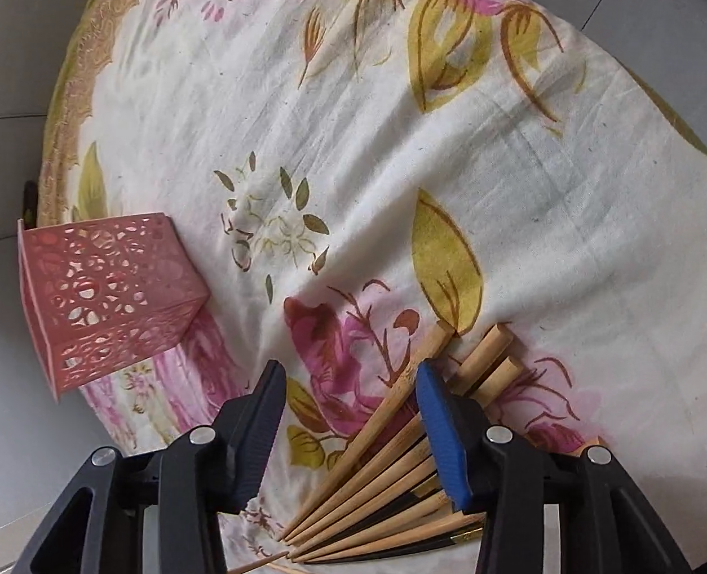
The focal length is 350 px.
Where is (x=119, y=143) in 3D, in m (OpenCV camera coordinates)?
(-0.188, -0.115, 0.216)

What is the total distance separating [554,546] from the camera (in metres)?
0.115

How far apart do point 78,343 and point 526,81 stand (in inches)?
8.09

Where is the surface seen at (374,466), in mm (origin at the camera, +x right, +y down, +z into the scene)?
(10, 86, 151)

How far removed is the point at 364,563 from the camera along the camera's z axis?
0.605 feet

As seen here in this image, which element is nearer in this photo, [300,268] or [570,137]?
[570,137]

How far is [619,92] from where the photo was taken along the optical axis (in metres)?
0.073

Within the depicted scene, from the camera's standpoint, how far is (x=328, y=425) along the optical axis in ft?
0.543

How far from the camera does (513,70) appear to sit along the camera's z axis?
3.48 inches

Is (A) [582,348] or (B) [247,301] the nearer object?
(A) [582,348]

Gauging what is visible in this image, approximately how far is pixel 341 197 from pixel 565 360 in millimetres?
103

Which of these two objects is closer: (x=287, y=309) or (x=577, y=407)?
(x=577, y=407)

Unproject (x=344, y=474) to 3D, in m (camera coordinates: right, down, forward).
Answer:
(-0.004, 0.098, 0.164)

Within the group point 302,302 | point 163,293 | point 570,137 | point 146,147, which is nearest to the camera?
point 570,137

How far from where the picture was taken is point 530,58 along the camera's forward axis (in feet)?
0.277

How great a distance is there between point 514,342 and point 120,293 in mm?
177

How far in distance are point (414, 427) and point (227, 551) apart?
0.338m

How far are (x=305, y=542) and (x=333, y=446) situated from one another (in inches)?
4.32

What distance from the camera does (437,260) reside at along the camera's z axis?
4.70 inches

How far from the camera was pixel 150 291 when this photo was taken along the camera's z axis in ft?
0.530

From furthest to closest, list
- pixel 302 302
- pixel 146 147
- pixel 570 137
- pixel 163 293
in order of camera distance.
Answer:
pixel 146 147, pixel 163 293, pixel 302 302, pixel 570 137

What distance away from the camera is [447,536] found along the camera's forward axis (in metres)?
0.140

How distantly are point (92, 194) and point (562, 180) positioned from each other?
1.188 feet
